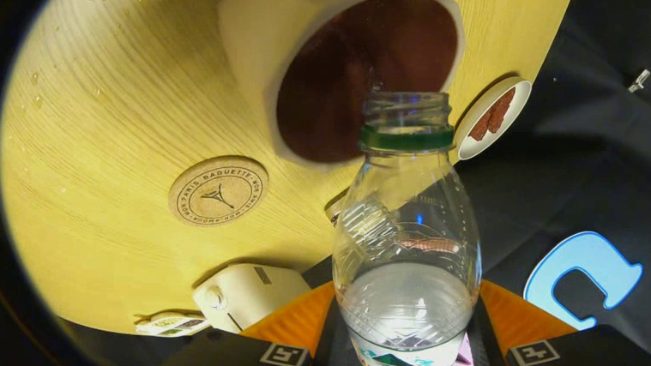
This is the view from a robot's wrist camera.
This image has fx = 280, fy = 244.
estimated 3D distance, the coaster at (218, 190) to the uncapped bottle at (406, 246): 21.2 cm.
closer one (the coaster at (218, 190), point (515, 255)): The coaster at (218, 190).
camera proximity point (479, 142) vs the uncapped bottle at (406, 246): The uncapped bottle at (406, 246).
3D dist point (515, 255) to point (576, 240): 16.8 cm.
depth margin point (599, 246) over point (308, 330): 31.6 cm.
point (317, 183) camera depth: 35.0 cm.
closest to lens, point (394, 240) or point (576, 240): Point (394, 240).
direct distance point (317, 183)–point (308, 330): 26.4 cm.
